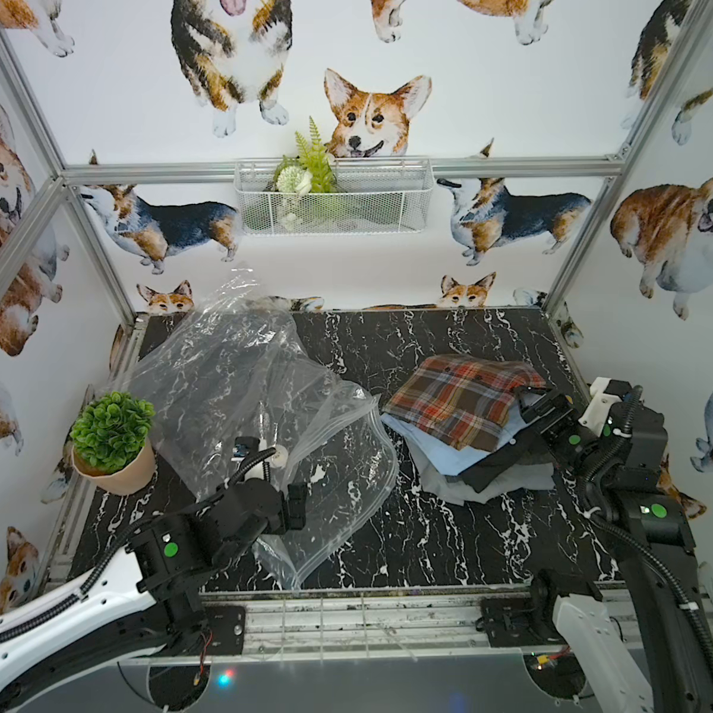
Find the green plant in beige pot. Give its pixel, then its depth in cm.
(113, 450), 82.5 cm
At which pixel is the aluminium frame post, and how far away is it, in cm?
(681, 43), 78.5 cm
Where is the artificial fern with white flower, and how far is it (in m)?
(311, 171), 0.832 m
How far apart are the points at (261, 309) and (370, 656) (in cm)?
85.4
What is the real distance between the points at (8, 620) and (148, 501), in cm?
45.1
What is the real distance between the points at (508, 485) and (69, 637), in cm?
73.4
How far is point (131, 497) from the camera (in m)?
0.912
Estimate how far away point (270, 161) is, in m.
0.905
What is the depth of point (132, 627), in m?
0.603
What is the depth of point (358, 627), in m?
0.764
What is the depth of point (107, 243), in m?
1.086
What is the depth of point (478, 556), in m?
0.831
